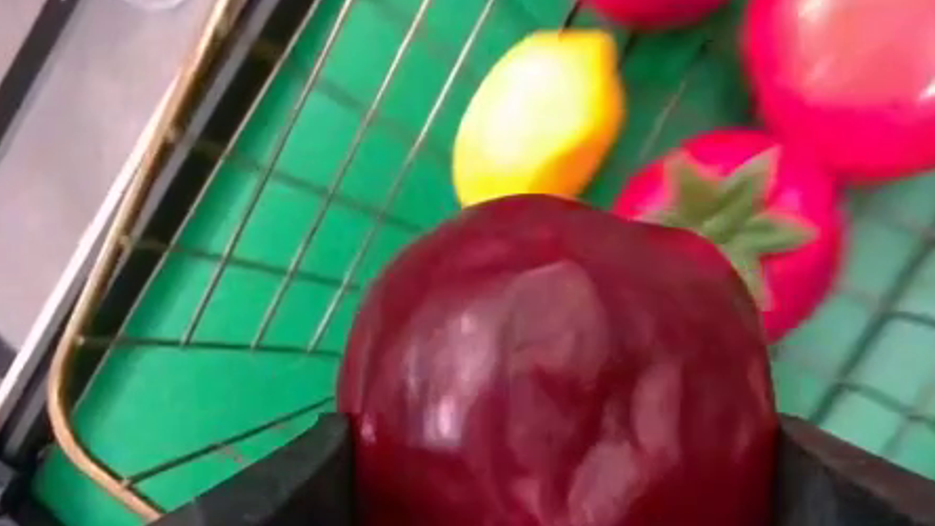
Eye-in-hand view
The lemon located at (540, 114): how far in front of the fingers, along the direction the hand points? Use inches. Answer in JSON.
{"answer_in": 5.1}
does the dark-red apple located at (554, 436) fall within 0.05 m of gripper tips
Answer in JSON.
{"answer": true}
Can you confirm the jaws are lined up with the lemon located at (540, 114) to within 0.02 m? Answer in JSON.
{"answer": false}
